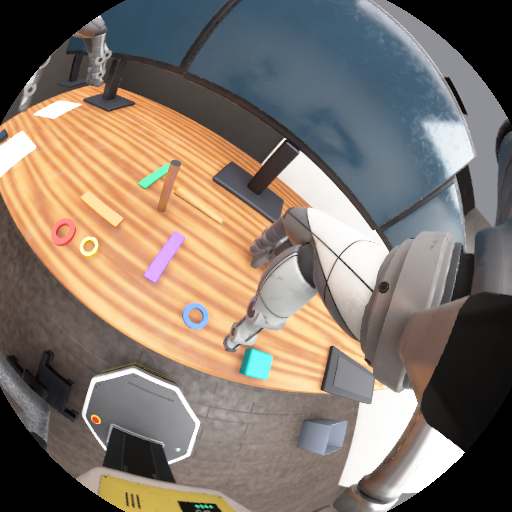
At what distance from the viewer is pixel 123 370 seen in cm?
46.3

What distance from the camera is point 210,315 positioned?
332 millimetres

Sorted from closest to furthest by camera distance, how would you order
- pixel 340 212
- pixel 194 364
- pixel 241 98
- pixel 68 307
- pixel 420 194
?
pixel 194 364, pixel 241 98, pixel 420 194, pixel 68 307, pixel 340 212

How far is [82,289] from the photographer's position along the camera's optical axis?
0.20m

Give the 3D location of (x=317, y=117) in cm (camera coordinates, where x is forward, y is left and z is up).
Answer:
(34.7, -16.9, 38.0)

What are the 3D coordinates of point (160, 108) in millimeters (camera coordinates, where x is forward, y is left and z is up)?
(563, 492, 760)

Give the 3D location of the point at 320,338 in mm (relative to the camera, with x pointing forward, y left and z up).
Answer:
(486, -207, -264)

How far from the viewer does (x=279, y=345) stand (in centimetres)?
39.1

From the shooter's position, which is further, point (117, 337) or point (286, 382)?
point (117, 337)

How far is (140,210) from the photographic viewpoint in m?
0.33

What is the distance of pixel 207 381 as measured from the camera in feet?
2.77

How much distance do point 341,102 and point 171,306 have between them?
63.9 centimetres

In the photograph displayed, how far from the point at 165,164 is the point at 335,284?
55.6 centimetres

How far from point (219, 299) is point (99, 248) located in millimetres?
281

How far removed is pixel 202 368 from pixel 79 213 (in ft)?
1.38

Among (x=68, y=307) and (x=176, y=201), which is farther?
(x=68, y=307)

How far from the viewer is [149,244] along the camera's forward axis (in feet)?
1.04

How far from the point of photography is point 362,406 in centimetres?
138.3

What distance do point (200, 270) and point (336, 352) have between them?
0.50 meters

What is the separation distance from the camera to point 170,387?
0.54 metres

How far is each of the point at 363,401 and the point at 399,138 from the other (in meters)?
0.97

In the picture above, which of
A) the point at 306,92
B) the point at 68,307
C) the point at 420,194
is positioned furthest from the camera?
the point at 68,307
